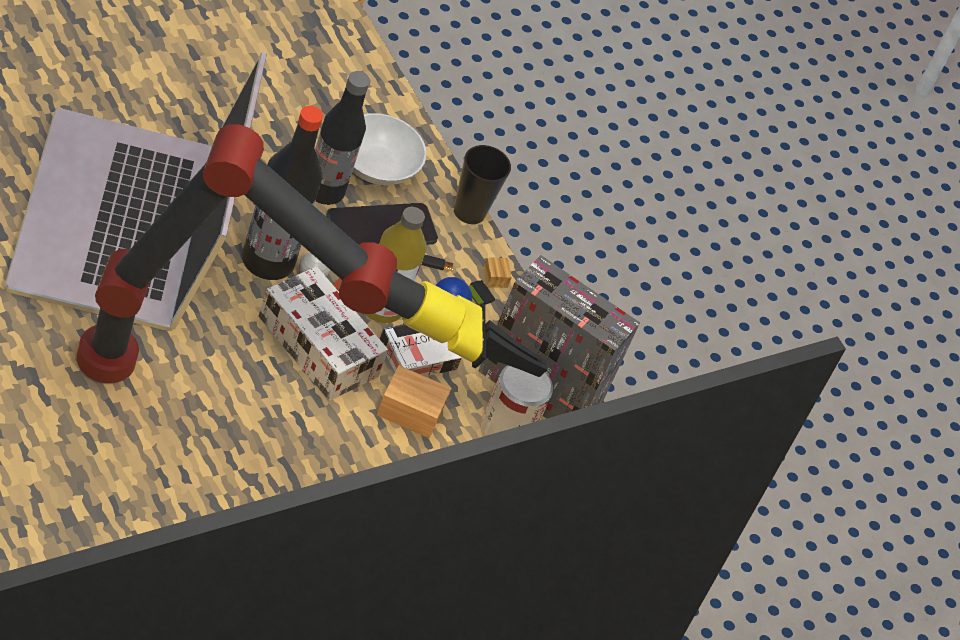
Between the spot at pixel <378, 228> and the spot at pixel <178, 212>, the greater distance from the camera belongs to the spot at pixel <378, 228>.
The distance from the camera to the bowl at <389, 151> is 4.05m.
The segment joining the plug at <437, 263> and the box at <417, 351> has a length of 0.18m.
Of the spot at pixel <519, 32> and the spot at pixel <536, 319>, the camera is closer to the spot at pixel <536, 319>.
The depth of the box at <417, 351> is 3.80m.
